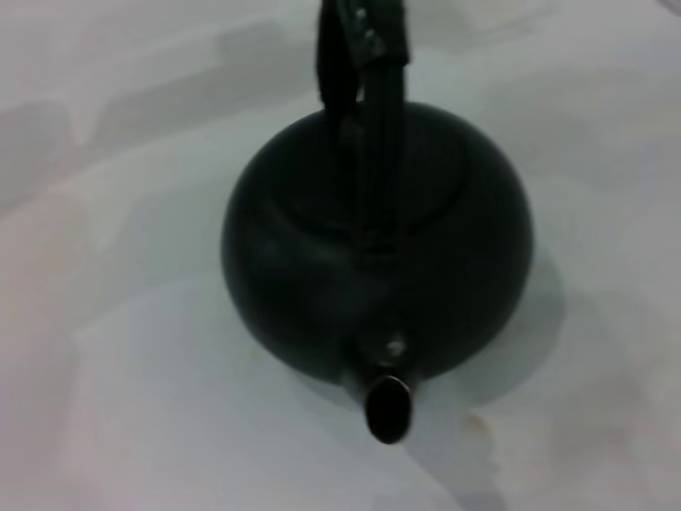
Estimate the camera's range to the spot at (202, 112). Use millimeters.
The depth is 392 mm.
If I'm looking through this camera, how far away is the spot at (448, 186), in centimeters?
21.8 cm or so.
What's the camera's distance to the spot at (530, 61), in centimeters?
Roughly 38.9 cm.
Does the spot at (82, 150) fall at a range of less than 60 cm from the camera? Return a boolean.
True
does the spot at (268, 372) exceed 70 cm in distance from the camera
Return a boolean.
False
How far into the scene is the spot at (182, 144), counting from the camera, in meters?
Depth: 0.375 m.
